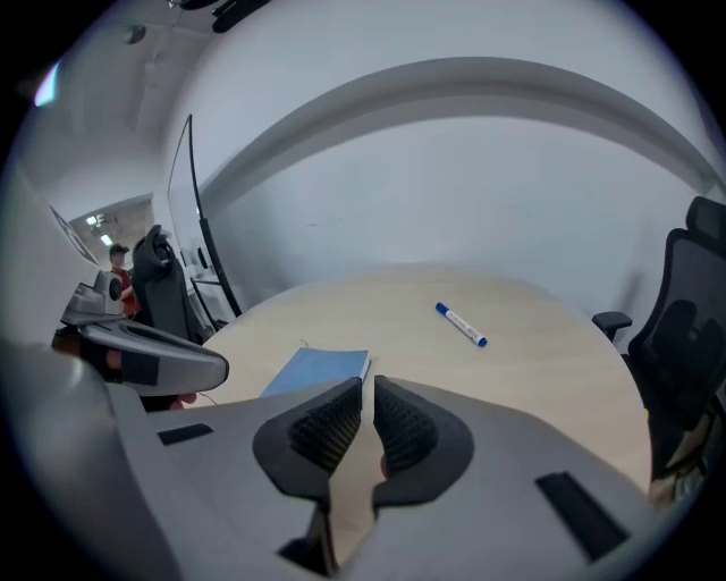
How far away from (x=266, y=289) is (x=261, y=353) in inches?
44.15

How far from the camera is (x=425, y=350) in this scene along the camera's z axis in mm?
281

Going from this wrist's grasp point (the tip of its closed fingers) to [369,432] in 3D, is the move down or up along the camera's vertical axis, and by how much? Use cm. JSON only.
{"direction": "down", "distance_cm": 11.7}

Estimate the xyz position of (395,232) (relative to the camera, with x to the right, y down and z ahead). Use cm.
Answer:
(13.2, -26.0, 73.4)

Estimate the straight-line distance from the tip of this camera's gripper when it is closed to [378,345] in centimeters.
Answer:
21.7

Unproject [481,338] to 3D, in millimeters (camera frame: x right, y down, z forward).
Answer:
(197, 82, 254)

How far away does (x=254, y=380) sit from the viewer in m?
0.268

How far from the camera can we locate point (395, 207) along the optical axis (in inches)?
27.10

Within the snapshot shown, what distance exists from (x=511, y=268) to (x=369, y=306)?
630 mm

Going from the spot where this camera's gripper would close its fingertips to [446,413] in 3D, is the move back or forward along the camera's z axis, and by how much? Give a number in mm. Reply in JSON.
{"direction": "back", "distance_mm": 50}

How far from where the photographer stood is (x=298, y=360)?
0.298 m

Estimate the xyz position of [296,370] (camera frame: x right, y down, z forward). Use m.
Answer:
(-0.121, 0.140, 0.273)

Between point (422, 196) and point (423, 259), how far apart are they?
0.871 feet

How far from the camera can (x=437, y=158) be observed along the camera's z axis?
1.772 ft

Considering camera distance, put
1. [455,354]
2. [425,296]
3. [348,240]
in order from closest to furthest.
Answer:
[455,354], [425,296], [348,240]

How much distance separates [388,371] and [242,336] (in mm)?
424

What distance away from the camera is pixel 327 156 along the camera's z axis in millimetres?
686

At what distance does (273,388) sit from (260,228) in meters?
1.151

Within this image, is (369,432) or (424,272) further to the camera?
(424,272)

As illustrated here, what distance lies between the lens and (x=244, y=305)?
156.6cm

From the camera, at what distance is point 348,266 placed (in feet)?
2.952

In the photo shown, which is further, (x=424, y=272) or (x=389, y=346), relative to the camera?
(x=424, y=272)

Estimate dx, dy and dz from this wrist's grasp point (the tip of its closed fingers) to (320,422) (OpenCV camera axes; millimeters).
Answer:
(-13, 5, -44)

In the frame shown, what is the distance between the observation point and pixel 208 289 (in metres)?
1.888

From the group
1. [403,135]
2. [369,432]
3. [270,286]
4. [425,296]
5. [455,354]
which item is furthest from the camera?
[270,286]

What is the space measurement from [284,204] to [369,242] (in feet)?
1.879
